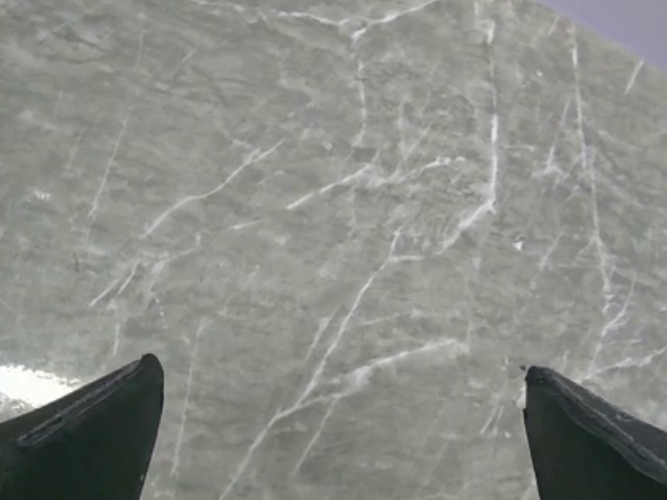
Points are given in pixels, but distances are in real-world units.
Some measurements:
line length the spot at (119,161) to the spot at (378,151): 194 millimeters
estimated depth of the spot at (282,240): 447 millimeters
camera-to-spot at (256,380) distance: 402 millimeters
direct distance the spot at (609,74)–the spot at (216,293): 478 millimeters
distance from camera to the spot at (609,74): 648 millimeters
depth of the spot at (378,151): 506 millimeters
